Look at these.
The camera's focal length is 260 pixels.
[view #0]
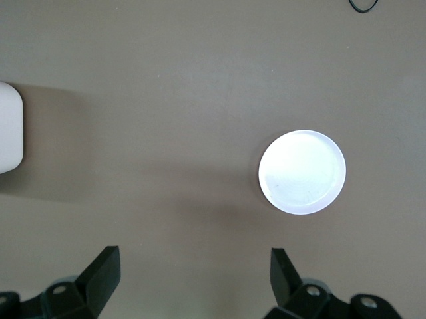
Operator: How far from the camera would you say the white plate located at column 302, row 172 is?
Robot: about 0.564 meters
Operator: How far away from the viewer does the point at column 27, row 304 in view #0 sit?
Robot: about 0.104 meters
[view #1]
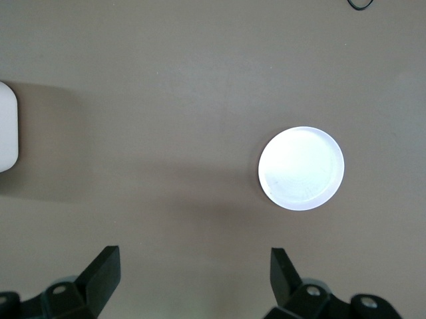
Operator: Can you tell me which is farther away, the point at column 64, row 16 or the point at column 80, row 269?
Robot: the point at column 80, row 269
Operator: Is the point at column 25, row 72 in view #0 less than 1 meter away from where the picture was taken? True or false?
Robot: true
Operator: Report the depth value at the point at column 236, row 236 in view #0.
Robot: about 0.595 meters
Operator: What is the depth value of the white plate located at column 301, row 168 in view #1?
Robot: about 0.569 meters
